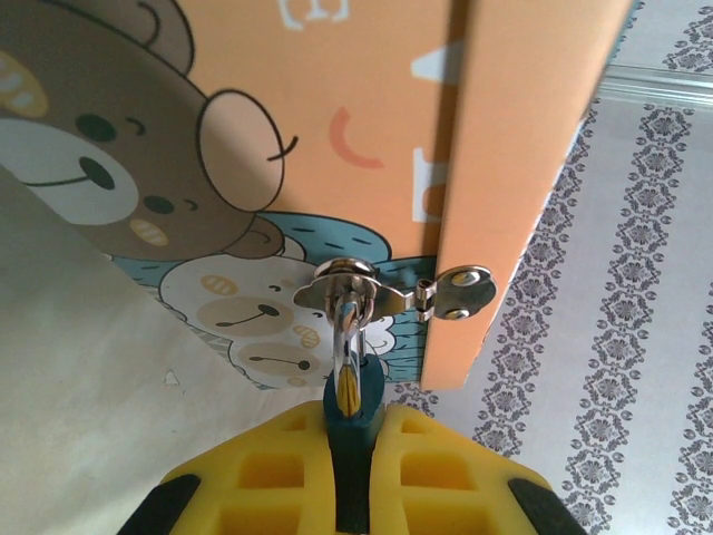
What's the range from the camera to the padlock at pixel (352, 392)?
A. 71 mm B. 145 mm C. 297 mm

A

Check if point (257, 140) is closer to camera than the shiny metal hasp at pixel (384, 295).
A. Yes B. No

A

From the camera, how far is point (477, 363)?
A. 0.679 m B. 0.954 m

A

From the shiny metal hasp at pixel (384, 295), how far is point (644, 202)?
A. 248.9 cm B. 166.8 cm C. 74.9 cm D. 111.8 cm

C

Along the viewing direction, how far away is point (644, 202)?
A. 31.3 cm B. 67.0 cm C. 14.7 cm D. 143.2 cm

B

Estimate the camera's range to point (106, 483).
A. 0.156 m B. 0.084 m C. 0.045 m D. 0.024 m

A

